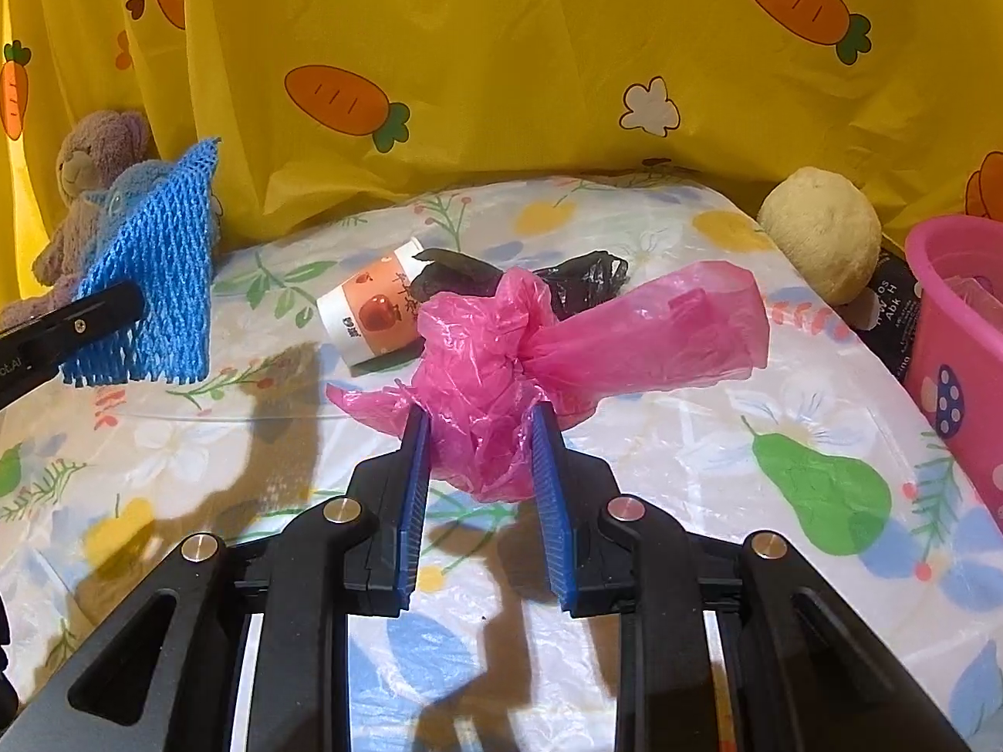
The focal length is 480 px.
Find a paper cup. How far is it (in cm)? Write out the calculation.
Position in the image: (369, 314)
Endpoints: (361, 270), (410, 343)
Span in the image = √((410 − 361)² + (343 − 270)²) = 88 px
Actual span ≈ 5.9 cm
Depth = focal length × actual span / span in the image = 480 × 5.9 / 88 = 32.2 cm
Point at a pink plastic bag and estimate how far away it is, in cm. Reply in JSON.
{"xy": [498, 355], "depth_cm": 11.3}
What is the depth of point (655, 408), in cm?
24.0
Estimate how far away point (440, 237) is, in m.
0.488
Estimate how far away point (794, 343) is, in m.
0.252
